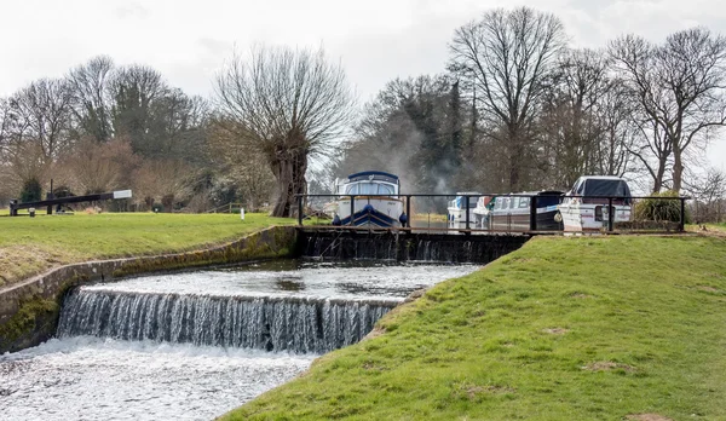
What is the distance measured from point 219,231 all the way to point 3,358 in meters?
11.0

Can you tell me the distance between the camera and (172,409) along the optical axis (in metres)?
8.12

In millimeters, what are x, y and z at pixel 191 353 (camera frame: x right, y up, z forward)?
(-2848, -2385, 11672)

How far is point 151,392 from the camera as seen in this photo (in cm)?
892

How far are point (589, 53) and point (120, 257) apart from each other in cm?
3176

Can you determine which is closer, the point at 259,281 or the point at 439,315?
the point at 439,315

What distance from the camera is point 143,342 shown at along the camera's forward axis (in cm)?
1259

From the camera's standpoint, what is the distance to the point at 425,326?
861 centimetres

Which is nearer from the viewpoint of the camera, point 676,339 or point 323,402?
point 323,402

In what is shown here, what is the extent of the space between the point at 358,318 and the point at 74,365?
177 inches

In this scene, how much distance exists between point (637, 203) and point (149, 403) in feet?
62.3

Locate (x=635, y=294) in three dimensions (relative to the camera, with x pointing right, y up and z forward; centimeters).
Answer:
(399, -123, 1025)

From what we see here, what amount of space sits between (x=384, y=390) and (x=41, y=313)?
30.0 feet

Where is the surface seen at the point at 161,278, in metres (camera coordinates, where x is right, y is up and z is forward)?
(-4.73, -1.61, 16.48)

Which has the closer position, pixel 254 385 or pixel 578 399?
pixel 578 399

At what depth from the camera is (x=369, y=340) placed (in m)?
8.20

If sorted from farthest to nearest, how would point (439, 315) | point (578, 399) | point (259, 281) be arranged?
point (259, 281)
point (439, 315)
point (578, 399)

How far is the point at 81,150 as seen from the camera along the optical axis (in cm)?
4756

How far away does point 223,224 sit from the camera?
24375 millimetres

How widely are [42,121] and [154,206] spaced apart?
1338 centimetres

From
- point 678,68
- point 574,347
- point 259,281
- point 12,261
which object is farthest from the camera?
point 678,68

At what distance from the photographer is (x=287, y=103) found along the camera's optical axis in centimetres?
3191

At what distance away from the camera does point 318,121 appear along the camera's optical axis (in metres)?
32.5
